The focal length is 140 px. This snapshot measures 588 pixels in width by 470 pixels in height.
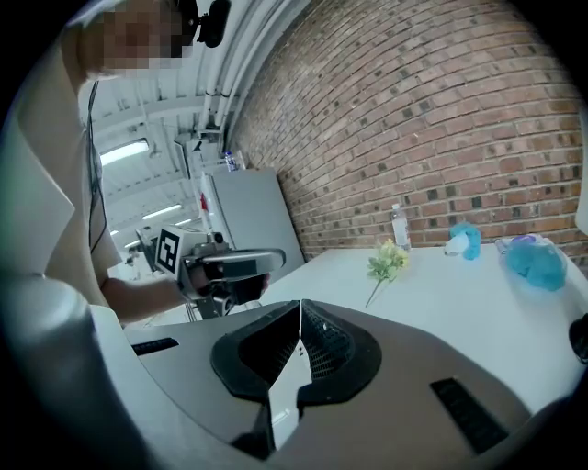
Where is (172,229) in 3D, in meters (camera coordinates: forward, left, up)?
(0.146, 0.170, 0.007)

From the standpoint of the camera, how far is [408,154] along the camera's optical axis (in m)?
0.45

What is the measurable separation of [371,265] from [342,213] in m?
0.43

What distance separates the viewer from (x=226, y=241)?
0.82m

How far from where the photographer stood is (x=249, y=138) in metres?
1.32

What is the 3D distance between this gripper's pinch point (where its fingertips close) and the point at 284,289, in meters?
0.57

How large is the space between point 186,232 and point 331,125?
842 millimetres

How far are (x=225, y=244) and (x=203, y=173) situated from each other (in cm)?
83.5

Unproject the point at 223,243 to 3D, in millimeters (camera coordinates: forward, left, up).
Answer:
(215, 128, -16)

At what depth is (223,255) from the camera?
0.16 m

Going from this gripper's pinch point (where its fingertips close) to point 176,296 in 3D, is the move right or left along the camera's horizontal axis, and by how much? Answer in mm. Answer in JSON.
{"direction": "left", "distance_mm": 180}

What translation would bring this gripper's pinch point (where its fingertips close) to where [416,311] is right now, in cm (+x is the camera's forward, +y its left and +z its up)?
(15.9, -30.5, -14.6)

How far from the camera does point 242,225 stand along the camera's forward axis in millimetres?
883

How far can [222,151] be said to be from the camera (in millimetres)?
1957

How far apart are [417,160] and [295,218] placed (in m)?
0.94

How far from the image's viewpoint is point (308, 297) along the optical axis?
0.51m

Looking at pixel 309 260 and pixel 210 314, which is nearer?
pixel 210 314

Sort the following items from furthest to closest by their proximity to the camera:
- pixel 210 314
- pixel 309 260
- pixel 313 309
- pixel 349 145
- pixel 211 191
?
pixel 309 260 → pixel 211 191 → pixel 349 145 → pixel 210 314 → pixel 313 309

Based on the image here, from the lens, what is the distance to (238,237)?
862 millimetres

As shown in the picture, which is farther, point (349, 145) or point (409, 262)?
point (349, 145)

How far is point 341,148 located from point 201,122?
5.880ft

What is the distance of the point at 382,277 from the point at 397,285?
57 mm

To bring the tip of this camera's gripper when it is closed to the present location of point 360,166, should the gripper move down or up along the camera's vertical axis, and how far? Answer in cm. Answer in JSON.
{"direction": "up", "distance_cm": 39.6}

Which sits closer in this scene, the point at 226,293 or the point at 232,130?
the point at 226,293

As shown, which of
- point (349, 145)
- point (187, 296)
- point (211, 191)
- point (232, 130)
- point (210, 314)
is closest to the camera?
point (187, 296)

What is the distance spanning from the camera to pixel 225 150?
196.5cm

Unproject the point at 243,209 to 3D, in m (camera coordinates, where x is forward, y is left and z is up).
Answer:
(0.894, 0.388, 0.167)
